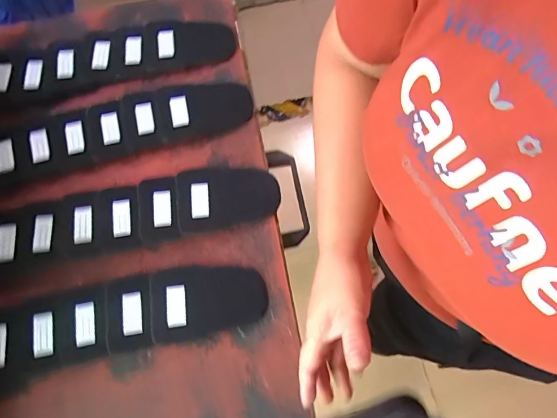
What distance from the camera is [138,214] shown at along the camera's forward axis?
20.11 inches

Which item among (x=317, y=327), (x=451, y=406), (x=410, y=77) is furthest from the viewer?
(x=451, y=406)

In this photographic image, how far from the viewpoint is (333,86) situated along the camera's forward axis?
1.275 feet

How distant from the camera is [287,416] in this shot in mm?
439

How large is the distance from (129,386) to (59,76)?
43.3 cm

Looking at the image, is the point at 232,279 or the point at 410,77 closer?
the point at 410,77

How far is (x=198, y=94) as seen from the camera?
1.887ft

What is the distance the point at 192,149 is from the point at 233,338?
9.90 inches

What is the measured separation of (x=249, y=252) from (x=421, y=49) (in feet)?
1.042

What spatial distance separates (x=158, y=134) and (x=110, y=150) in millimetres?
67

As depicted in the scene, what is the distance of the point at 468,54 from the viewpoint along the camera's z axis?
231 millimetres

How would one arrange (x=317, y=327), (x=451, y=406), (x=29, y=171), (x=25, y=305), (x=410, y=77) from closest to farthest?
(x=410, y=77)
(x=317, y=327)
(x=25, y=305)
(x=29, y=171)
(x=451, y=406)

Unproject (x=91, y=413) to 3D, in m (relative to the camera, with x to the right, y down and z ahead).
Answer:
(-0.206, 0.225, 0.448)

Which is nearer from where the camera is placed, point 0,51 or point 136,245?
point 136,245

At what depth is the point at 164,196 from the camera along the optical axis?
1.697 ft

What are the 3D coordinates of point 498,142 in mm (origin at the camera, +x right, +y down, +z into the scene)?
(124, -38, 230)

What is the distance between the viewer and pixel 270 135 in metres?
1.460

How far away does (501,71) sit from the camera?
220 mm

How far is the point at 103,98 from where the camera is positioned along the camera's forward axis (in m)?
0.594

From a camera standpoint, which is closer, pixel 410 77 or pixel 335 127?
pixel 410 77

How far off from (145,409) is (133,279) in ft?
0.473

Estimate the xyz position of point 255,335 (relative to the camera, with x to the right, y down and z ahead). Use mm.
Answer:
(-26, 146, 472)

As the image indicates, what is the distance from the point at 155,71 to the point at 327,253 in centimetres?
38.6
